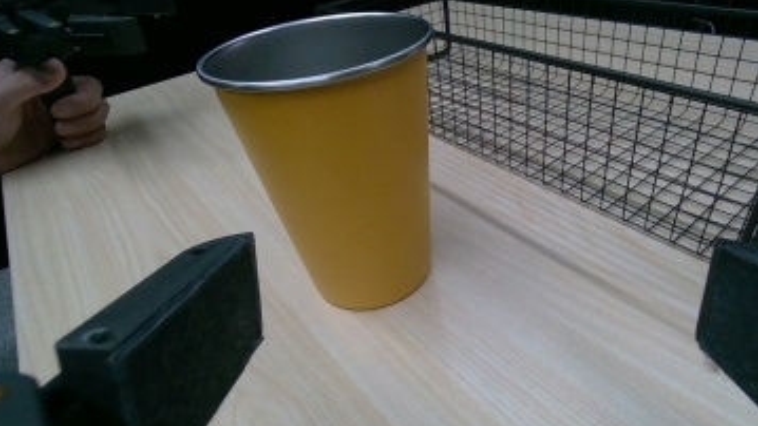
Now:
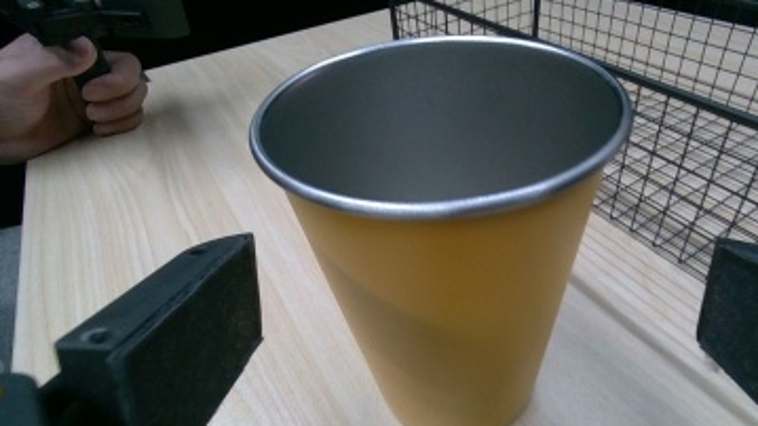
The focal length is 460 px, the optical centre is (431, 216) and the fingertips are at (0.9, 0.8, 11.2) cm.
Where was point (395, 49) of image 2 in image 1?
[299, 26]
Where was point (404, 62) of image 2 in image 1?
[306, 35]
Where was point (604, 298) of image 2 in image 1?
[487, 213]
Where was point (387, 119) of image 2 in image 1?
[299, 76]
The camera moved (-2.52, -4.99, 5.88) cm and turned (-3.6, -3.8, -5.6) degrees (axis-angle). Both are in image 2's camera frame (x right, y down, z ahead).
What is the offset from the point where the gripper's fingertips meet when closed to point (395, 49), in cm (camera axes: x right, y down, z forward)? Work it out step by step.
Same point in image 1: (299, 26)
Lens distortion: small
Corrected for the turn = (299, 26) rotated by (3.6, 3.8, 5.6) degrees = (349, -16)
Parallax in y = -16 − 49 = -65 px
Pixels from centre = -16 − 216 = -232 px
Depth = (focal length × move down − pixels from centre × move ahead) / parallax = (460 × (-4.99) − (-232) × 5.88) / (-65) = (-2295.4 − (-1364.16)) / (-65) = -931.24 / (-65) = 14.3 cm
Right of the camera = (x − centre x) × depth / focal length = (395 − 431) × 14.3 / 460 = -1.1 cm
Down from the camera = (y − centre y) × depth / focal length = (49 − 216) × 14.3 / 460 = -5.2 cm
Offset = (right, down, depth) − fingertips = (-1.1, -5.2, 14.3) − (0.9, 0.8, 11.2) = (-2.0, -6.0, 3.1) cm
Between the fingers? no
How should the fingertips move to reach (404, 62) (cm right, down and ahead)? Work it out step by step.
Same point in image 1: (306, 35)
Lens distortion: small
Corrected for the turn = (306, 35) rotated by (3.6, 3.8, 5.6) degrees = (355, -6)
Parallax in y = -6 − 62 = -68 px
Pixels from centre = -6 − 216 = -222 px
Depth = (focal length × move down − pixels from centre × move ahead) / parallax = (460 × (-4.99) − (-222) × 5.88) / (-68) = (-2295.4 − (-1305.36)) / (-68) = -990.04 / (-68) = 14.6 cm
Right of the camera = (x − centre x) × depth / focal length = (404 − 431) × 14.6 / 460 = -0.9 cm
Down from the camera = (y − centre y) × depth / focal length = (62 − 216) × 14.6 / 460 = -4.9 cm
Offset = (right, down, depth) − fingertips = (-0.9, -4.9, 14.6) − (0.9, 0.8, 11.2) = (-1.8, -5.7, 3.4) cm
Between the fingers? no
